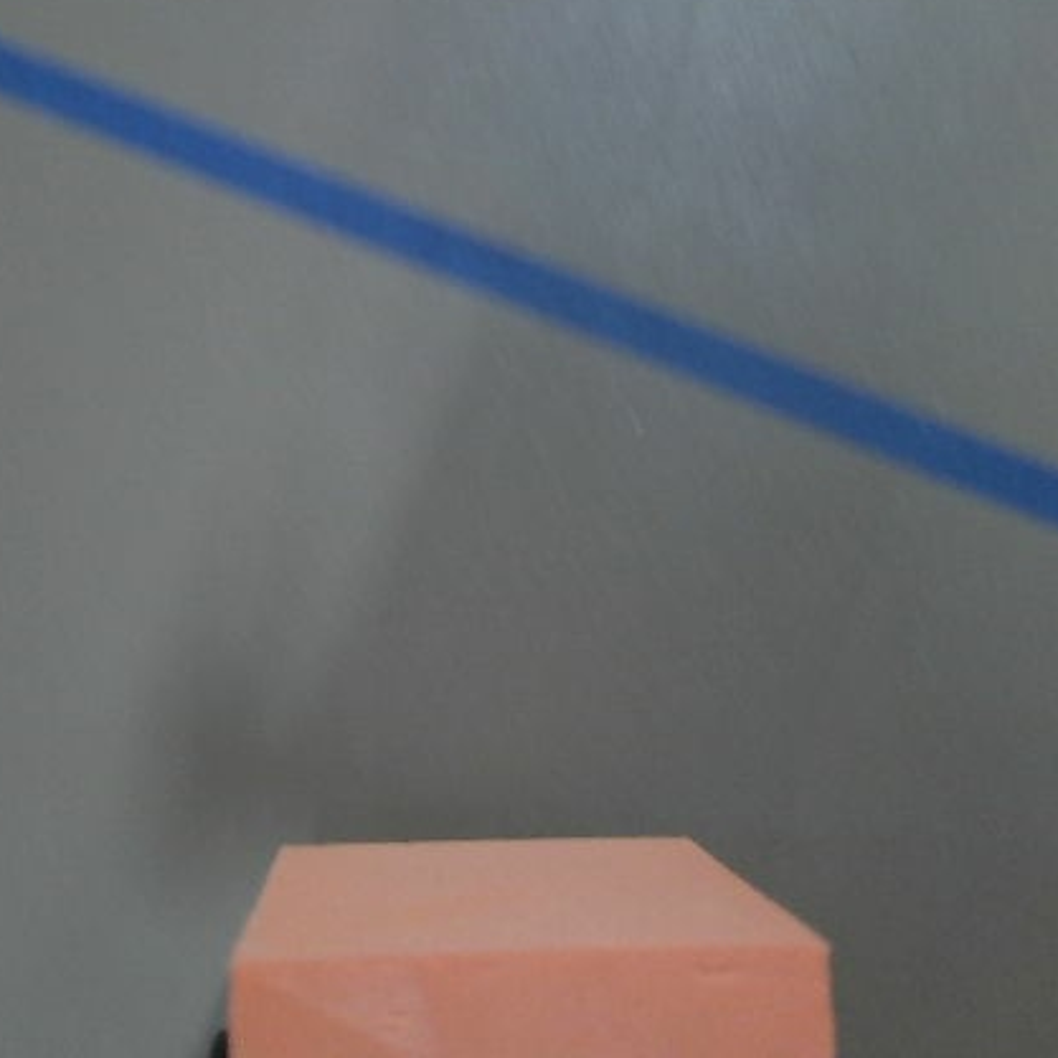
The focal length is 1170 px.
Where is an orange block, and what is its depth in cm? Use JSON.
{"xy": [564, 945], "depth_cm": 12.3}
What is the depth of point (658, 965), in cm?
12.2
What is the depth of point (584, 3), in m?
0.229
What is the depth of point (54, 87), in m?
0.226
